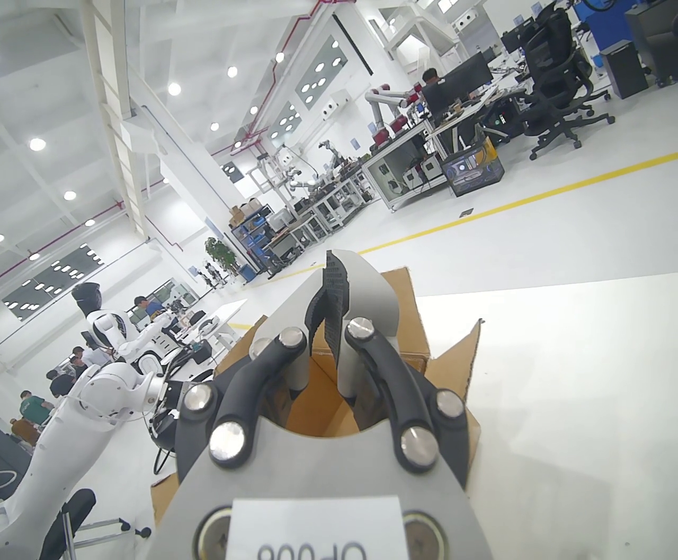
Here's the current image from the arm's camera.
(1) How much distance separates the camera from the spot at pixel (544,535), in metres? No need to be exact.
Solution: 0.23 metres.
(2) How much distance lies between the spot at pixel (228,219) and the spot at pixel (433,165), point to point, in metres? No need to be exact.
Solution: 5.05 metres.
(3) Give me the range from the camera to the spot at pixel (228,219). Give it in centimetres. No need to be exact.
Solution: 648 centimetres.
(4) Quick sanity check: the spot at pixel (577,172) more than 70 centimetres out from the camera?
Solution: Yes.
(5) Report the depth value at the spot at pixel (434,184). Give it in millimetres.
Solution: 3353 millimetres.
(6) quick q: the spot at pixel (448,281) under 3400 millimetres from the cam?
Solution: Yes.
